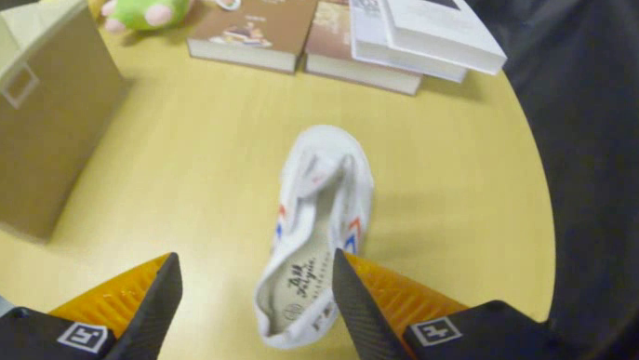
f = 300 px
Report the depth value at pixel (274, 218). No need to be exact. Around 29 cm.
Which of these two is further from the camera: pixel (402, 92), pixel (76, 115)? Pixel (402, 92).
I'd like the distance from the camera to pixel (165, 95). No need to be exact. About 33 cm.
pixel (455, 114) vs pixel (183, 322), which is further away Pixel (455, 114) is the more distant one.
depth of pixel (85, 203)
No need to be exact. It's roughly 26 cm from the lens.
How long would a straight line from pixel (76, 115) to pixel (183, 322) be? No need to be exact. About 27 cm.
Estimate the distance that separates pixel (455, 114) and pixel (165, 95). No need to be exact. ~39 cm
